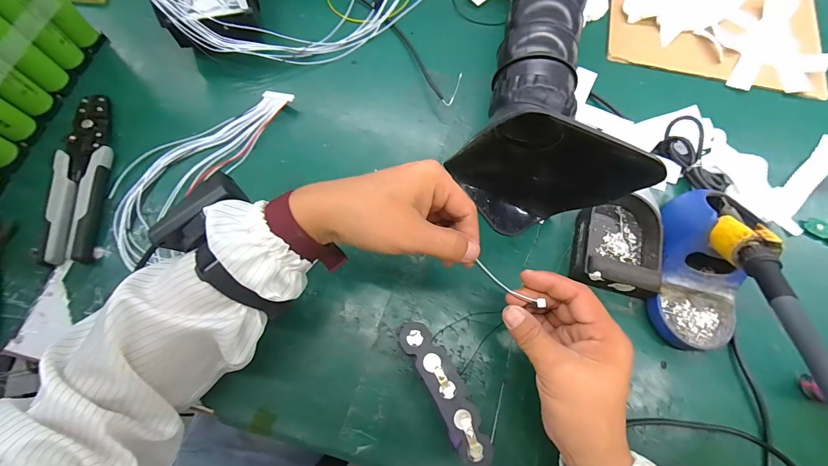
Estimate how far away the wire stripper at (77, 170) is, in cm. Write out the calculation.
Edges: (94, 94), (61, 265)
Actual size ≈ 18.8 cm
Size in the image = √((94 - 61)² + (265 - 94)²) = 174 px
Focal length ≈ 360 px
Depth = focal length · actual size / size in the image = 360 · 18.8 / 174 = 38.9 cm
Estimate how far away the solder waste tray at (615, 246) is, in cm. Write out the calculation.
Edges: (636, 193), (636, 298)
Actual size ≈ 10.9 cm
Size in the image = 298 - 193 = 105 px
Depth = focal length · actual size / size in the image = 360 · 10.9 / 105 = 37.4 cm
